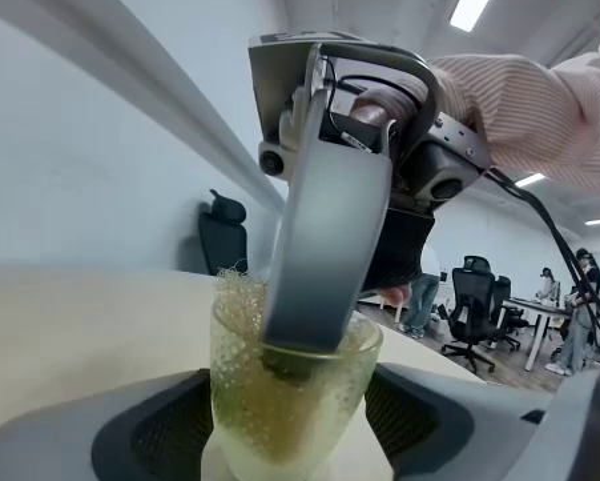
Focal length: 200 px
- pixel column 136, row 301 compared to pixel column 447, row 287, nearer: Pixel column 136, row 301.
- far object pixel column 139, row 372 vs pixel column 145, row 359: Pixel column 145, row 359.
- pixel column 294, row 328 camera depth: 62 mm.
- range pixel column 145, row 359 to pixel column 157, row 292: 245 mm.
